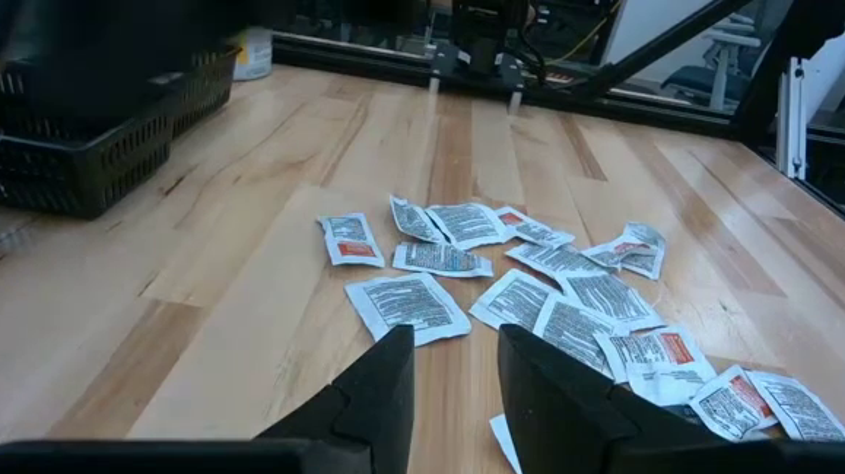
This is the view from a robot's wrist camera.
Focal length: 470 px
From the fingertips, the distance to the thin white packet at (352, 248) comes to 7.5 inches.
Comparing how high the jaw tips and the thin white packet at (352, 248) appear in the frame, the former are lower.
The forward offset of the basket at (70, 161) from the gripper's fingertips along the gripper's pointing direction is 6.1 inches.
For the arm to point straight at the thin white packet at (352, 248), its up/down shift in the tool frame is 1.3 inches down.
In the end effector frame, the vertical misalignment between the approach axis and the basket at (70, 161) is 0.9 inches up.
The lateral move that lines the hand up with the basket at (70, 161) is 7.6 inches to the left.
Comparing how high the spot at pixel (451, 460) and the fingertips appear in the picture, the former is lower.
